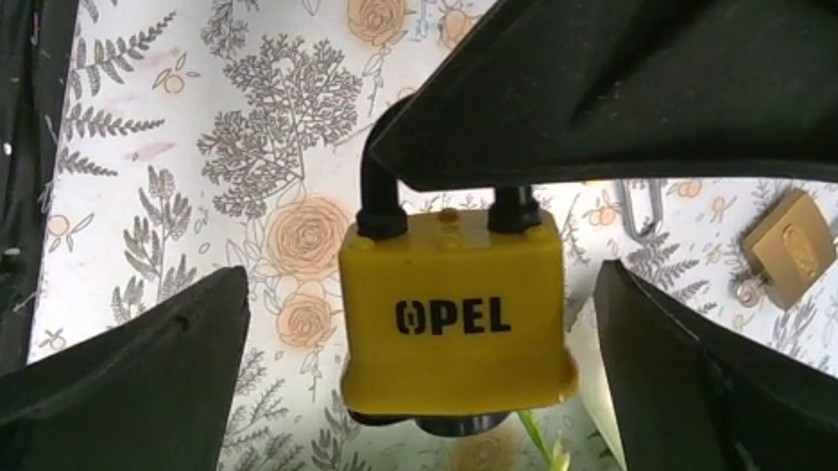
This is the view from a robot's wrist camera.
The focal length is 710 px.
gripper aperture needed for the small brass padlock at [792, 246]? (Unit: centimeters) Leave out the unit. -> 7.1
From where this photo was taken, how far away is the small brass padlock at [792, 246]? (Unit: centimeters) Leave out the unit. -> 42.5
